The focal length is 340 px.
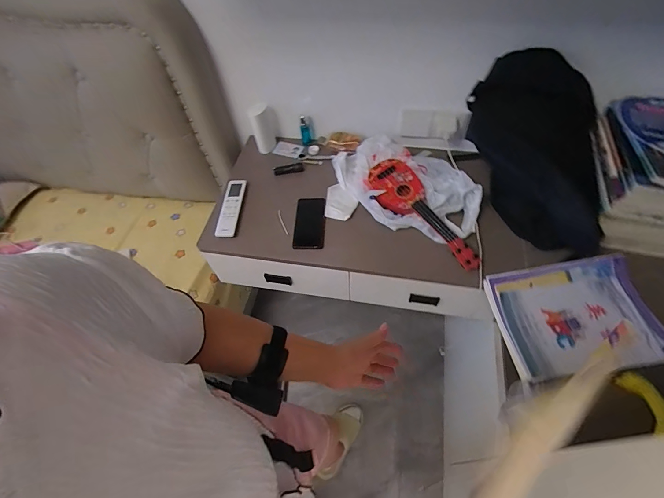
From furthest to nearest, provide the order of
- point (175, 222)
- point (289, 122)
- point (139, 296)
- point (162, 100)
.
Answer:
point (175, 222)
point (289, 122)
point (162, 100)
point (139, 296)

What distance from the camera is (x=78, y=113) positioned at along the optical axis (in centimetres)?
92.2

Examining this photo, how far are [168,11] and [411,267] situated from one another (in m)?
0.760

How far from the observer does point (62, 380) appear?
0.169 meters

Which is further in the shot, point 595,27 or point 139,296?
point 595,27

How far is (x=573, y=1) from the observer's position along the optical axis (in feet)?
2.124

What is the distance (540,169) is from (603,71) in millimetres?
254

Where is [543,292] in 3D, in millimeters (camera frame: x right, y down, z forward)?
(444, 91, 714)

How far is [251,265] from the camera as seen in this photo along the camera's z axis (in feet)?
2.891

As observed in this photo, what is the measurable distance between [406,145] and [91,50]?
80.6cm

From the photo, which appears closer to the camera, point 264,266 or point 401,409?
point 264,266

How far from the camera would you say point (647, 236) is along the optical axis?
74.4cm

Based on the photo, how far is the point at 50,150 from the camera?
1054mm

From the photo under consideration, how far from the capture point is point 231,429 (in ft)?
0.855

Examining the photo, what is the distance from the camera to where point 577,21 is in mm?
679

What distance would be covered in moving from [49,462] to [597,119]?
1.094 m

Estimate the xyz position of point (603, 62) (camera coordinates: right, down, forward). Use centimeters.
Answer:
(59.2, -40.7, 74.1)

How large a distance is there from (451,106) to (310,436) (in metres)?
0.856

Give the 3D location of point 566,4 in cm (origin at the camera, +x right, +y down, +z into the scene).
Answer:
(44.8, -46.8, 65.2)

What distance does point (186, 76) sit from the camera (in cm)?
84.9

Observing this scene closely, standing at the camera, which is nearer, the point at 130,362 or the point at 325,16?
the point at 130,362

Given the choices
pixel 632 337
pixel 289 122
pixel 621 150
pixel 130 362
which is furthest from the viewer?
pixel 289 122

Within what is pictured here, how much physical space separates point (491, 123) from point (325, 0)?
436mm
